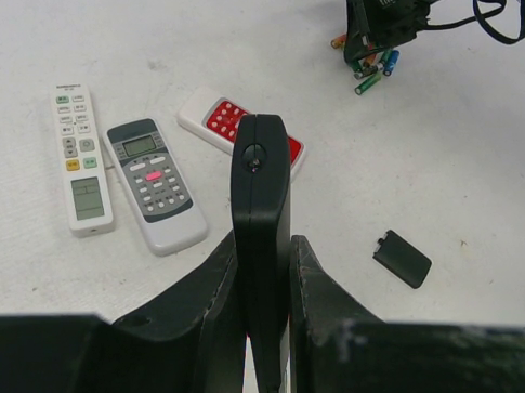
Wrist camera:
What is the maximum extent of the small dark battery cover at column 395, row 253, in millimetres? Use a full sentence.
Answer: The actual length of the small dark battery cover at column 395, row 253 is close to 60 millimetres.
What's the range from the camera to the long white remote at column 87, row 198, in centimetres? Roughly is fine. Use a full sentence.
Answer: From the lens, the long white remote at column 87, row 198 is about 36 centimetres away.
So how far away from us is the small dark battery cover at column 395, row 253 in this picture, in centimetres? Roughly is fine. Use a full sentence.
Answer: The small dark battery cover at column 395, row 253 lies at roughly 44 centimetres from the camera.
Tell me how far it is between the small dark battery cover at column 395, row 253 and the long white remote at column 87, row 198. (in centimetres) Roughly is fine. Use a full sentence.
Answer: In the real scene, the small dark battery cover at column 395, row 253 and the long white remote at column 87, row 198 are separated by 30 centimetres, point to point.
